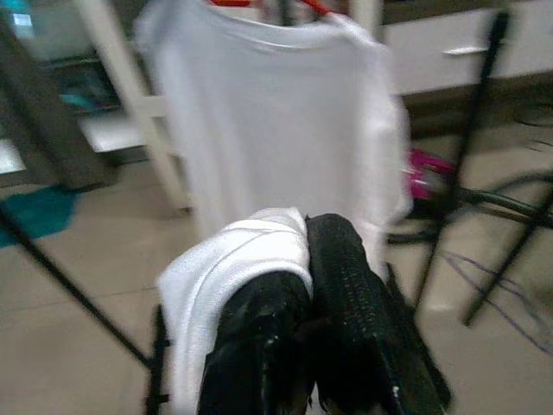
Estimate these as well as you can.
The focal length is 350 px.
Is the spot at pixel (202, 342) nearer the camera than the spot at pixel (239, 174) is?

Yep

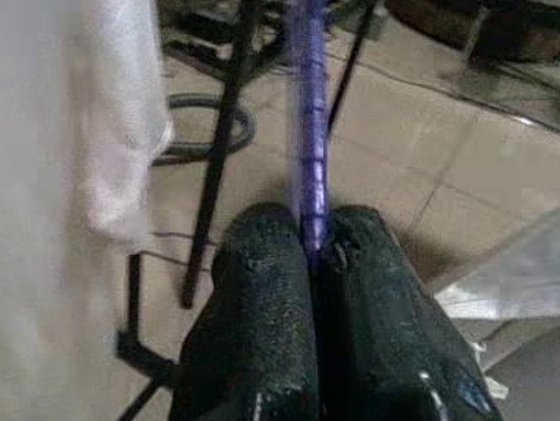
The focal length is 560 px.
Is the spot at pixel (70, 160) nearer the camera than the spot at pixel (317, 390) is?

Nope

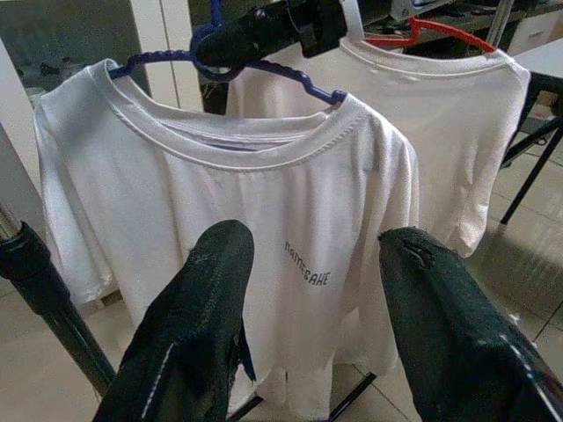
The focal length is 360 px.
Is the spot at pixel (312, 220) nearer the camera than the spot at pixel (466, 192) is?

Yep

